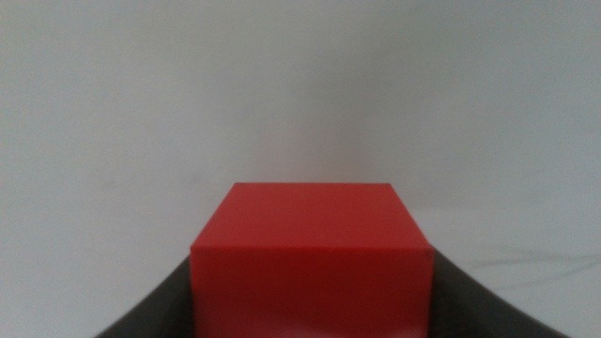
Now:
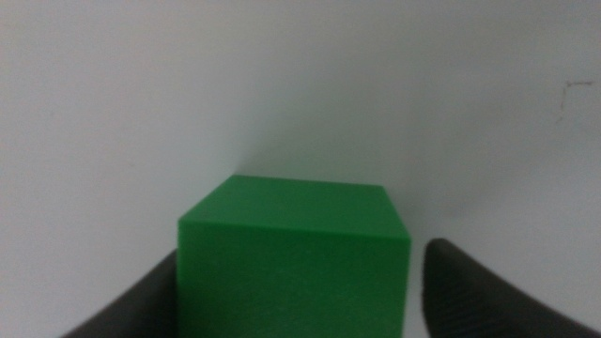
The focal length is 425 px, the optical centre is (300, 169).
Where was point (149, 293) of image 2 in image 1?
on the gripper
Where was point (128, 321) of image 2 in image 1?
on the gripper
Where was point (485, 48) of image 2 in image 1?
out of view
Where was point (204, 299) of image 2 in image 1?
moved
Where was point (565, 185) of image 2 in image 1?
out of view
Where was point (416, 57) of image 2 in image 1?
out of view
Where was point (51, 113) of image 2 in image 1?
out of view
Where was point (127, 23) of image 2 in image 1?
out of view
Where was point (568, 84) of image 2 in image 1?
out of view
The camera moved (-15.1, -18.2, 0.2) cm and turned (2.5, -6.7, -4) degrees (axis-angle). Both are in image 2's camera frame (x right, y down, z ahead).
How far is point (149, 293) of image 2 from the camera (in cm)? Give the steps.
Same point in image 1: it moves with the camera, so can't triangulate
Estimated depth: about 9.1 cm
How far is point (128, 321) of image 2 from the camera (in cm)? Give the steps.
Same point in image 1: it moves with the camera, so can't triangulate
Estimated depth: about 8.1 cm
